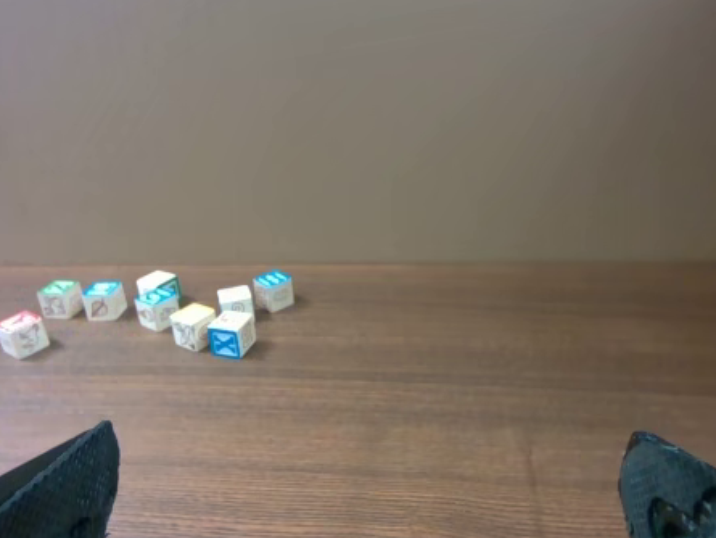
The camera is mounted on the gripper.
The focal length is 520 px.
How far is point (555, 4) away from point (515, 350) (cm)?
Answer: 34.6 centimeters.
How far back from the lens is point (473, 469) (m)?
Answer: 0.338 meters.
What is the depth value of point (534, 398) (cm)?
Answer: 39.9 centimeters.
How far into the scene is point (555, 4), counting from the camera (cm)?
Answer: 51.2 centimeters.
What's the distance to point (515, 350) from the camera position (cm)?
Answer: 46.0 centimeters.
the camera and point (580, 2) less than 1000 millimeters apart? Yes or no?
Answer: Yes.
